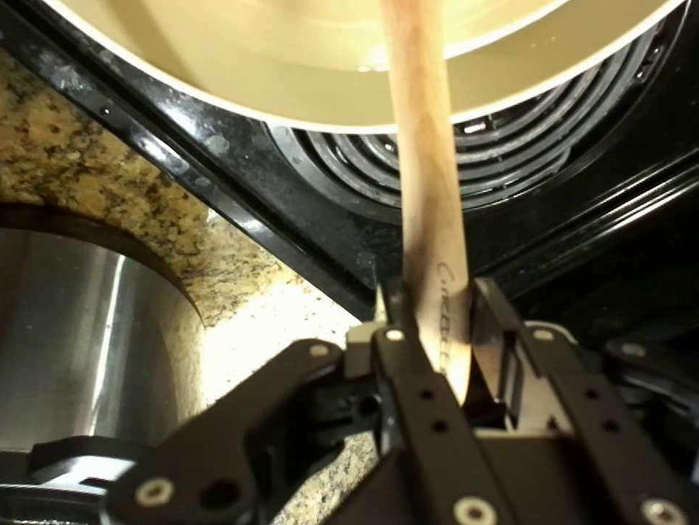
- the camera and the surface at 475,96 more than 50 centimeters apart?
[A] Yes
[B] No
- B
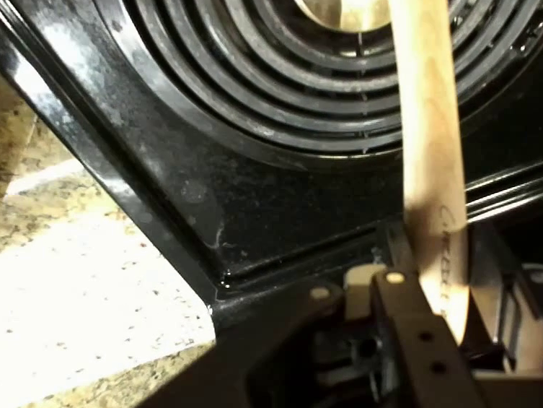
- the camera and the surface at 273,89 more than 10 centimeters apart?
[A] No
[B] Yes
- B
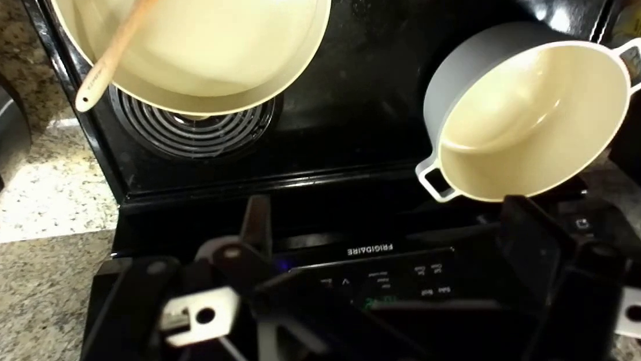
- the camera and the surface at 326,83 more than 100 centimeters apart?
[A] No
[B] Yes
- A
